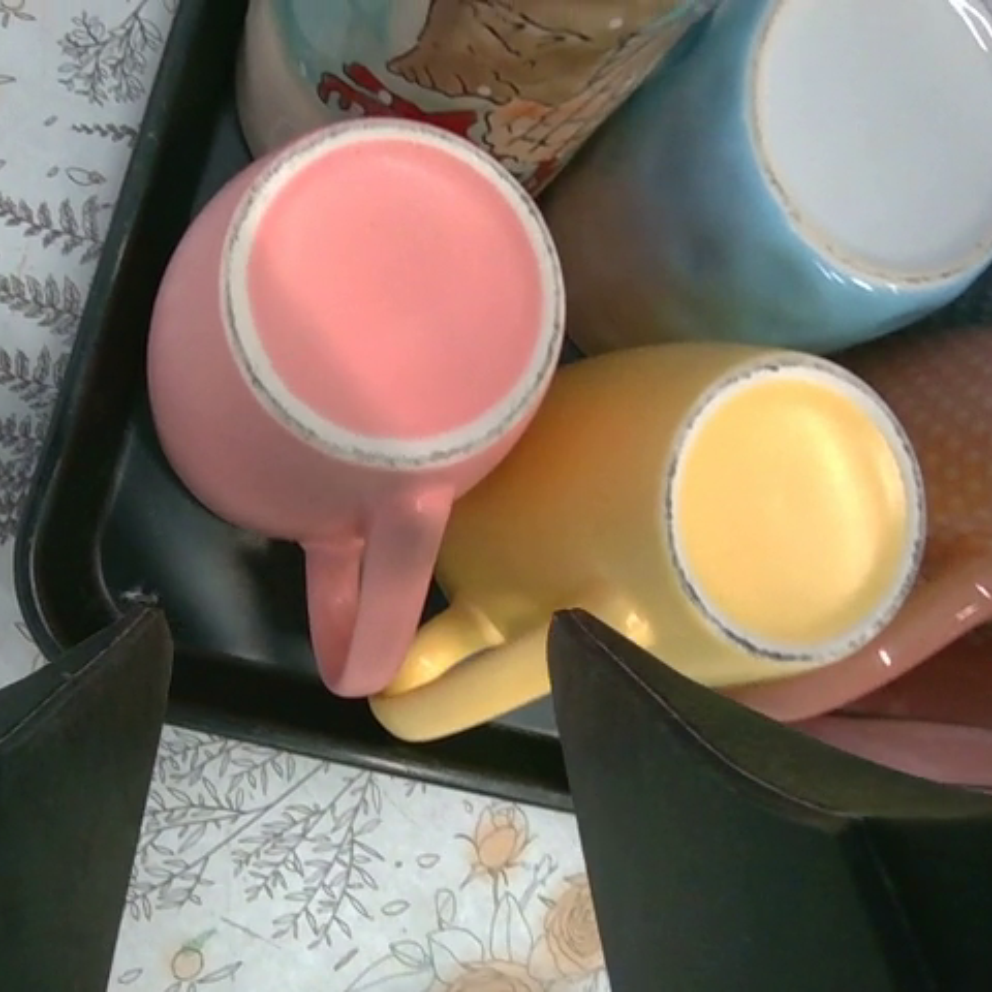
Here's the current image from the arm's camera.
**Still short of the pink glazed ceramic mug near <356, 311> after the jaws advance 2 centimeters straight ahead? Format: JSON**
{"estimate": true}

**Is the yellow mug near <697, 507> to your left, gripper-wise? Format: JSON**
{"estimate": false}

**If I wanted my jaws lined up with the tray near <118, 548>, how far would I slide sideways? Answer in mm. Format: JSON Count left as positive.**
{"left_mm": 64}

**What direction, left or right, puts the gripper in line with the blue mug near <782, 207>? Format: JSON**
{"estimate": "right"}

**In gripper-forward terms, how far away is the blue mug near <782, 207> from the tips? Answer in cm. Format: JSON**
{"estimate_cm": 8}

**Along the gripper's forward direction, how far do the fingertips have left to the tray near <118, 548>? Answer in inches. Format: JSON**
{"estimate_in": 2}

